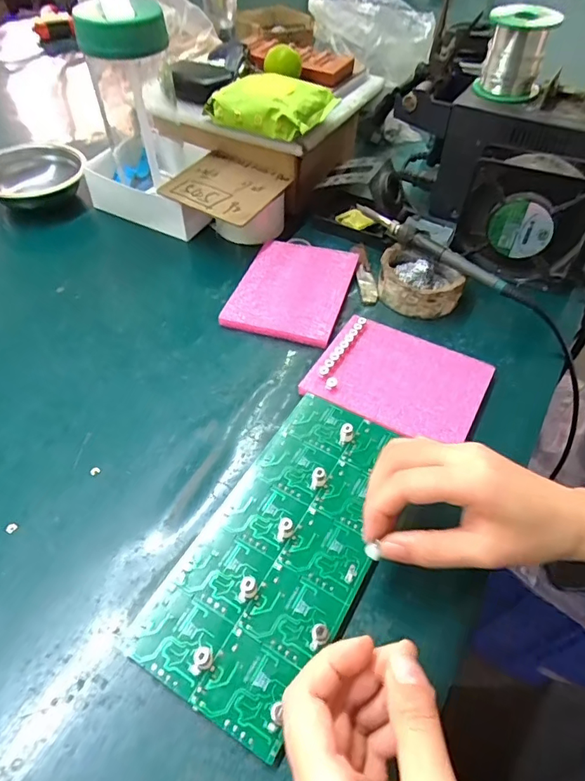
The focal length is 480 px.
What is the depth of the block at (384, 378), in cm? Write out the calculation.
Opposite edges: (320, 356), (476, 418)
True size ≈ 14.4 cm
Size in the image = √((476 - 320)² + (418 - 356)²) = 168 px
Distance = focal length · true size / size in the image = 480 · 14.4 / 168 = 41.1 cm
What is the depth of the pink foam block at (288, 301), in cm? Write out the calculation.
Opposite edges: (219, 323), (357, 256)
True size ≈ 15.9 cm
Size in the image = √((357 - 219)² + (323 - 256)²) = 153 px
Distance = focal length · true size / size in the image = 480 · 15.9 / 153 = 49.9 cm
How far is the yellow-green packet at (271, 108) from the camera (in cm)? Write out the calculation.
Opposite edges: (213, 92), (324, 121)
True size ≈ 12.6 cm
Size in the image = √((324 - 213)² + (121 - 92)²) = 115 px
Distance = focal length · true size / size in the image = 480 · 12.6 / 115 = 52.6 cm
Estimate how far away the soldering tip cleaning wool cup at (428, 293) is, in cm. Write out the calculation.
Opposite edges: (380, 259), (461, 297)
True size ≈ 9.1 cm
Size in the image = √((461 - 380)² + (297 - 259)²) = 89 px
Distance = focal length · true size / size in the image = 480 · 9.1 / 89 = 49.1 cm
